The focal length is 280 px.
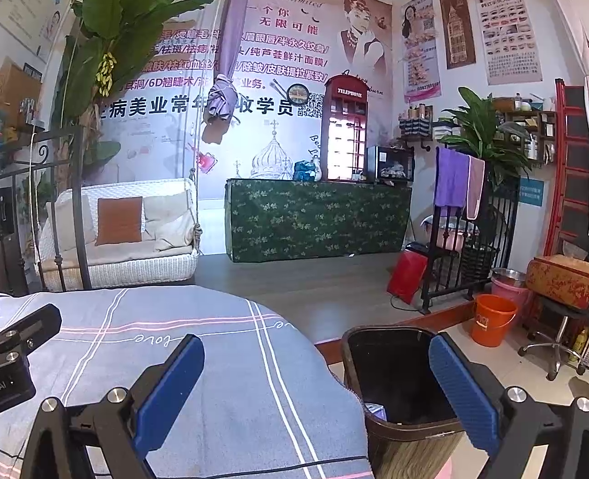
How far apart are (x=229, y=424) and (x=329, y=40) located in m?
3.443

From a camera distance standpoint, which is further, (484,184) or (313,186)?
(313,186)

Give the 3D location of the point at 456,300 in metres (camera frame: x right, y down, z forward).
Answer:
(1.086, 0.398, 1.639)

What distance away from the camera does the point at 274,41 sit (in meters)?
2.432

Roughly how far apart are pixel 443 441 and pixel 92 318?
64.6cm

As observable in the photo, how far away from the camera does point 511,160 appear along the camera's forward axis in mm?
1483

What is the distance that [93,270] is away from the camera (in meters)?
1.235

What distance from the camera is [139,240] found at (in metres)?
1.699

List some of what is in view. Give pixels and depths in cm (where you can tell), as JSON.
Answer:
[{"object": "orange bucket", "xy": [495, 318], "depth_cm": 124.2}, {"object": "dark waste bin", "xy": [404, 400], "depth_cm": 52.2}, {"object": "patterned case", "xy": [568, 282]}]

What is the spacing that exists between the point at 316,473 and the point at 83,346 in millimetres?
414

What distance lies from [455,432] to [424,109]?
298.9 cm

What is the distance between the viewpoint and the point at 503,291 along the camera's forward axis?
144.4 cm

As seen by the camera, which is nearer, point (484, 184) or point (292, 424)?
point (292, 424)

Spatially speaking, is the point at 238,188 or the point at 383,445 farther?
the point at 238,188

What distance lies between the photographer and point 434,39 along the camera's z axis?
2183 millimetres

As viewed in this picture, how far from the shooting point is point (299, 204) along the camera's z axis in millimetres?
2455

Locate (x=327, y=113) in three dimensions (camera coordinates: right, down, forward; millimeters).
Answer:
(321, -1330, 2732)

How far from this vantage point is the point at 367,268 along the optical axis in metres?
2.329
